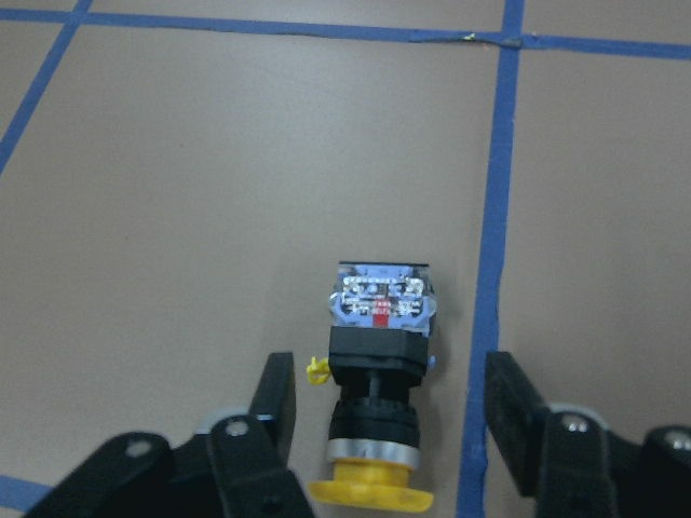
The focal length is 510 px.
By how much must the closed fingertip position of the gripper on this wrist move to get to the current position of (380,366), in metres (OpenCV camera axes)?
(-0.003, -0.004, 0.001)

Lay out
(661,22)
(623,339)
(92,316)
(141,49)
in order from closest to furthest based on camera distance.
1. (623,339)
2. (92,316)
3. (661,22)
4. (141,49)

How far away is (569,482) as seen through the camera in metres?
0.082

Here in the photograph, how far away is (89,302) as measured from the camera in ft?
0.708

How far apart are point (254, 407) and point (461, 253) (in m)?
0.117

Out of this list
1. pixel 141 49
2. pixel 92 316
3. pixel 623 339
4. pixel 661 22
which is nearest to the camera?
pixel 623 339

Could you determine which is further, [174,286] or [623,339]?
[174,286]

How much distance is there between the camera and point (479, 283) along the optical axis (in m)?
0.201

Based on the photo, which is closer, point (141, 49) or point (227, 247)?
point (227, 247)

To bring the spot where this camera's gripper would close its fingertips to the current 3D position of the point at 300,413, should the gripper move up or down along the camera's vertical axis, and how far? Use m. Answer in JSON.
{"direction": "down", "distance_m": 0.019}

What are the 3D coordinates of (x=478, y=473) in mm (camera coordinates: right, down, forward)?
(43, 74, 172)

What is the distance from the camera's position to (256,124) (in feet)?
0.814

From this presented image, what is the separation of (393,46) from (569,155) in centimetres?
10.6

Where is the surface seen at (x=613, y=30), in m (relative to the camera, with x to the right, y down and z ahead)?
(0.130, -0.114, 0.253)

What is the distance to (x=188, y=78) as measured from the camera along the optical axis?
0.266 metres

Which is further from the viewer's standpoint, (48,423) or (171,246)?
(171,246)

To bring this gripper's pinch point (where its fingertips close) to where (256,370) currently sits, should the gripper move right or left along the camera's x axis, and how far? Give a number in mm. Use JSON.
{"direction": "left", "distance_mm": 49}

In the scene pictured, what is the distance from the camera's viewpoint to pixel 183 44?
0.278m

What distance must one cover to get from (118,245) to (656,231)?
23.0cm

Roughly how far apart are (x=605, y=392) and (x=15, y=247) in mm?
256

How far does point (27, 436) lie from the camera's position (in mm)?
194

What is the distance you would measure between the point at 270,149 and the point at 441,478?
0.160m

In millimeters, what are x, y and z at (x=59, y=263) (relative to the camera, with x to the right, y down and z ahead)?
(-132, 3, 226)

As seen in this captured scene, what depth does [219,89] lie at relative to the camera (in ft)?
0.857

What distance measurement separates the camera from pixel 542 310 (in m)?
0.195

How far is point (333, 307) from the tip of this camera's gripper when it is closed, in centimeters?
3.1

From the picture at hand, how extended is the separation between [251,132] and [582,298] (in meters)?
0.167
